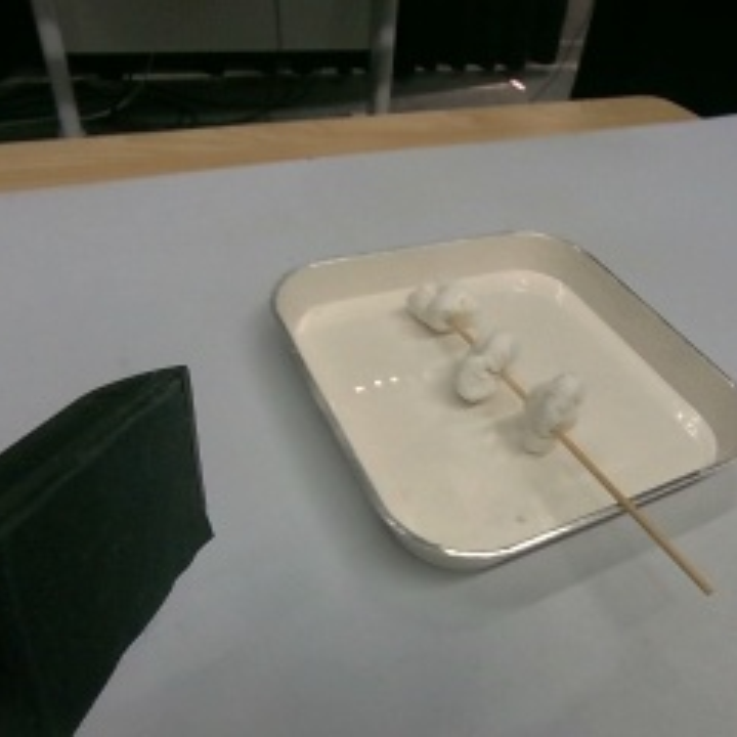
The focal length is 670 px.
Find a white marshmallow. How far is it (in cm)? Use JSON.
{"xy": [557, 397], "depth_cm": 22.6}
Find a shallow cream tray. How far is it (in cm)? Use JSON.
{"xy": [474, 499], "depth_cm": 21.9}
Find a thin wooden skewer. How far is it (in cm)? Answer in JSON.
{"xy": [462, 330], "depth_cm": 27.3}
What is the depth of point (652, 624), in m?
0.197
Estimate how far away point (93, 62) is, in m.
1.637
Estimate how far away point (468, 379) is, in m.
0.249
